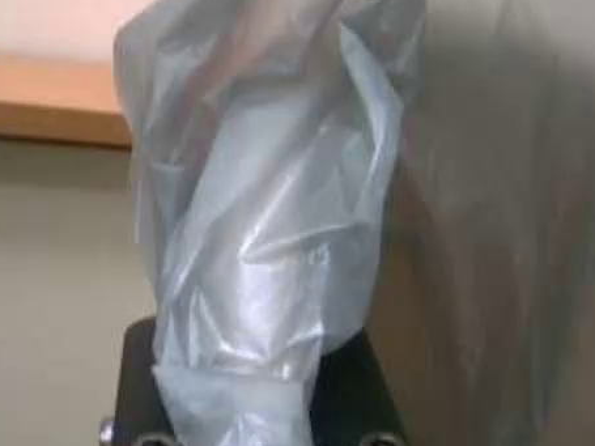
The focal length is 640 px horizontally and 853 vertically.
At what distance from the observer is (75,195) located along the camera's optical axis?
318 mm

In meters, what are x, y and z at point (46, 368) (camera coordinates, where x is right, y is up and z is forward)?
(-0.136, -0.059, 0.329)

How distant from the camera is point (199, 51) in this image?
130 mm

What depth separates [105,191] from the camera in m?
0.322

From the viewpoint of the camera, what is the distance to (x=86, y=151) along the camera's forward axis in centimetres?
31.4

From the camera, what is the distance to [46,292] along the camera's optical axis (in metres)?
0.322

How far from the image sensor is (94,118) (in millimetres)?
299

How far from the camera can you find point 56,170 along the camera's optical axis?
0.312 meters

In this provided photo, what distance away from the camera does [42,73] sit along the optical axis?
442 millimetres

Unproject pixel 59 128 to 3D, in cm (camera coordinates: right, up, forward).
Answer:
(-11.4, 3.4, 29.5)

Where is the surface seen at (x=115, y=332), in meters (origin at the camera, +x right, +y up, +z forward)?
(-0.100, -0.045, 0.339)

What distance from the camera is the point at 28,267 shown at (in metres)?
0.316
